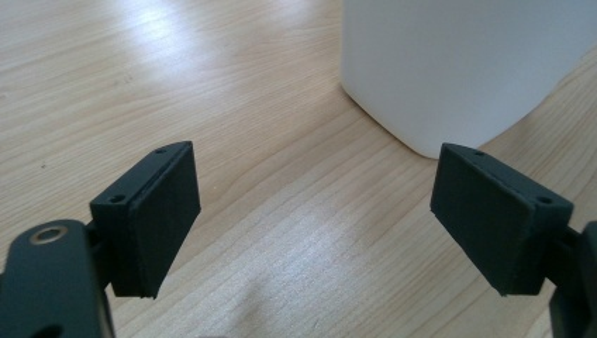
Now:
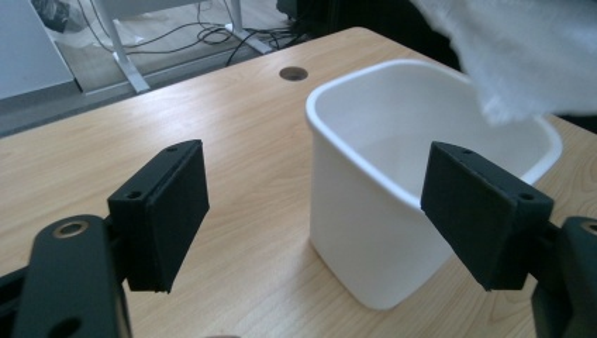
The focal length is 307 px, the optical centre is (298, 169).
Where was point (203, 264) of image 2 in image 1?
[194, 116]
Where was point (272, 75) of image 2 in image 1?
out of view
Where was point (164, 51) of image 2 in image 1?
out of view
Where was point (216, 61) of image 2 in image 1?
out of view
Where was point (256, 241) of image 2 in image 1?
[266, 91]
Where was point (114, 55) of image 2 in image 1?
out of view
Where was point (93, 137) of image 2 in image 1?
[64, 1]
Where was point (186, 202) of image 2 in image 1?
on the gripper
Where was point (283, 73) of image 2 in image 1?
out of view
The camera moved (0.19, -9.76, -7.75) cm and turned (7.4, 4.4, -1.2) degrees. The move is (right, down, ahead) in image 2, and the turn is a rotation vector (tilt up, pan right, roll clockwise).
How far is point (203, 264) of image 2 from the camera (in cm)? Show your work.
In image 1: (194, 116)
Lens distortion: small
With the camera's turn undone = (194, 116) rotated by (-7.4, -4.4, 1.2) degrees = (169, 153)
Disparity in y = 153 − 264 = -111 px
Pixels from centre = 153 − 169 = -16 px
Depth = (focal length × move down − pixels from centre × move ahead) / disparity = (307 × (-9.76) − (-16) × (-7.75)) / (-111) = (-2996.32 − 124) / (-111) = -3120.32 / (-111) = 28.1 cm
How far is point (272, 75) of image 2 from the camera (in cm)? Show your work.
In image 1: out of view, so can't triangulate
Depth by eye ≈ 51.5 cm
